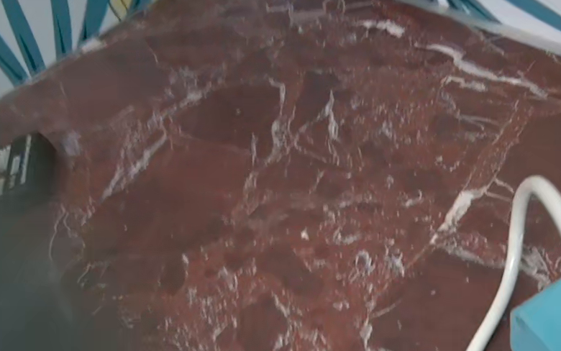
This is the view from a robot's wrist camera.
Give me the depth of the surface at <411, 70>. 40.3 cm
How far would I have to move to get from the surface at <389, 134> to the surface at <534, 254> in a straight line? 14.4 cm
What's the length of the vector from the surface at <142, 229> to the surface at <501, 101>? 27.7 cm
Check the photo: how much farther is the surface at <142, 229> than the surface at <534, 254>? 13.8 cm
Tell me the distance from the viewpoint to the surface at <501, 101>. 34.1 cm
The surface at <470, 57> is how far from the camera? 38.5 cm
